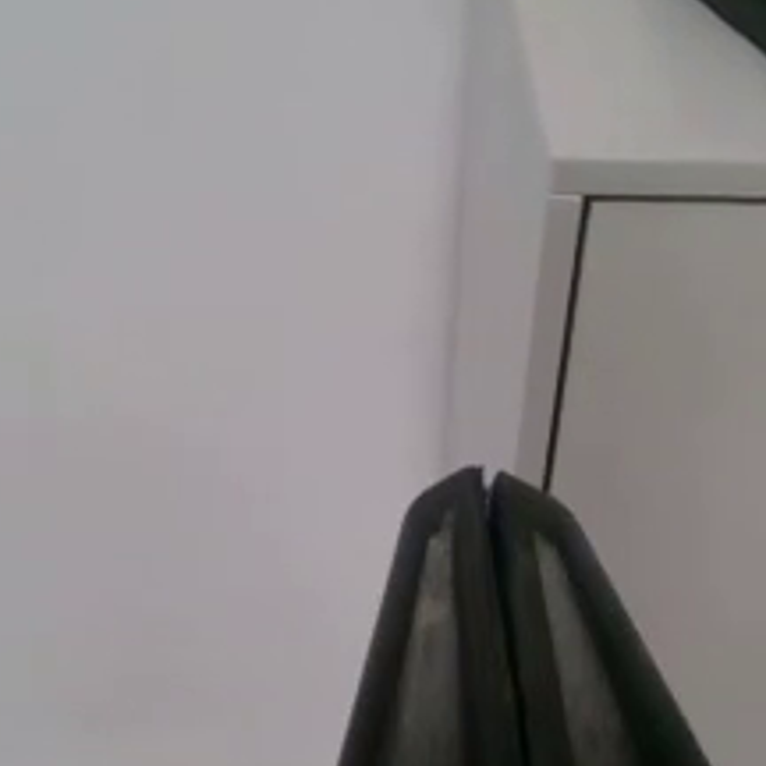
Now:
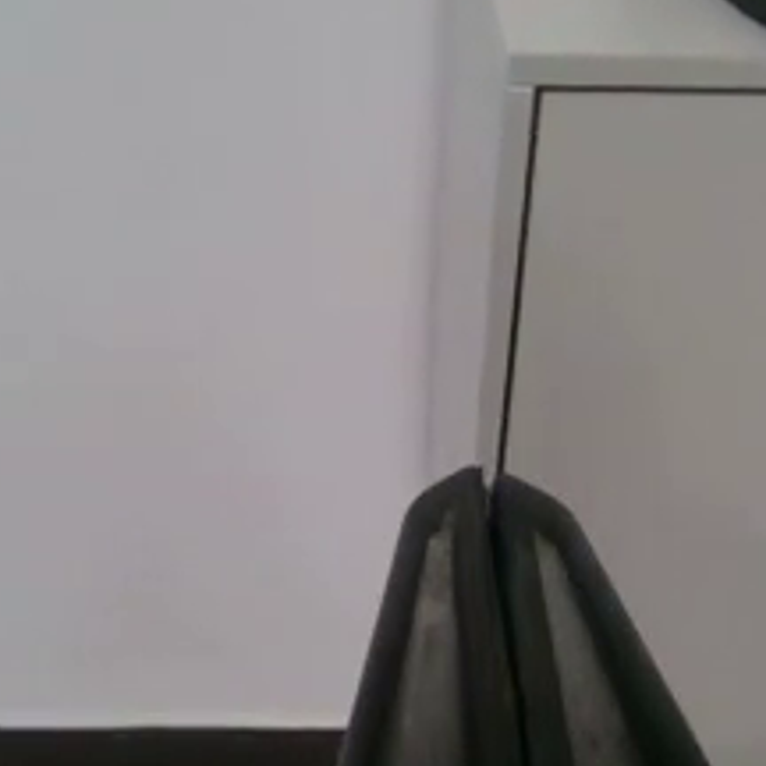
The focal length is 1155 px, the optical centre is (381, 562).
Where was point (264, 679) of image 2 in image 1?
[265, 746]
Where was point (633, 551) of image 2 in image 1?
[674, 684]
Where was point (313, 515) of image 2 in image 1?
[319, 584]
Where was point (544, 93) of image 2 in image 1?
[593, 203]
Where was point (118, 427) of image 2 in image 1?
[112, 492]
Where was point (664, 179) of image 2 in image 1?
[728, 298]
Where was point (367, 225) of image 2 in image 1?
[379, 286]
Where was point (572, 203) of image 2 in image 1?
[620, 325]
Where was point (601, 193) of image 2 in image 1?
[654, 313]
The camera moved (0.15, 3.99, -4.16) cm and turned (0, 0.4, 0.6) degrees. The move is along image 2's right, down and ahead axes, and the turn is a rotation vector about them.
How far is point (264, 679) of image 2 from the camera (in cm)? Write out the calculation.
Same point in image 1: (265, 746)
Lens distortion: small
Corrected for the turn = (265, 746) rotated by (0, -0.4, -0.6) degrees = (259, 747)
Shift in y = 747 − 679 = 68 px
Pixels from centre = 747 − 562 = 185 px
Depth = (focal length × move down − pixels from centre × move ahead) / shift = (1155 × 3.99 − 185 × (-4.16)) / 68 = (4608.45 − (-769.6)) / 68 = 5378.05 / 68 = 79.1 cm
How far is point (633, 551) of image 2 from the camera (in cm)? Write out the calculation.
Same point in image 1: (674, 684)
Lens distortion: small
Corrected for the turn = (674, 684) rotated by (0, -0.4, -0.6) degrees = (667, 681)
Shift in y = 681 − 551 = 130 px
Pixels from centre = 681 − 562 = 119 px
Depth = (focal length × move down − pixels from centre × move ahead) / shift = (1155 × 3.99 − 119 × (-4.16)) / 130 = (4608.45 − (-495.04)) / 130 = 5103.49 / 130 = 39.3 cm
